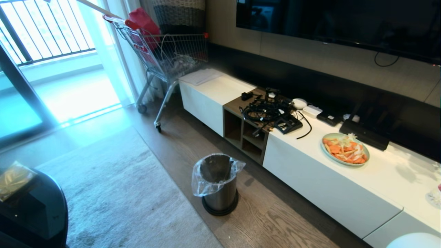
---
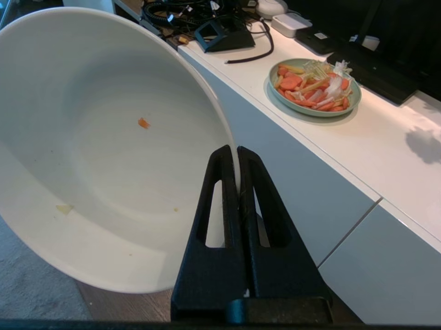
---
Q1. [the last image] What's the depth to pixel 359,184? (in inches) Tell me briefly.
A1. I'd say 20.2 inches.

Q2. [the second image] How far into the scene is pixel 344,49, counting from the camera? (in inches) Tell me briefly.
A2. Its depth is about 30.1 inches.

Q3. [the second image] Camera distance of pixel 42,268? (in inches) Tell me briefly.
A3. Approximately 29.0 inches.

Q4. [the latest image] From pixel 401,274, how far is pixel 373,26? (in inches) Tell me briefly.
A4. Looks like 23.4 inches.

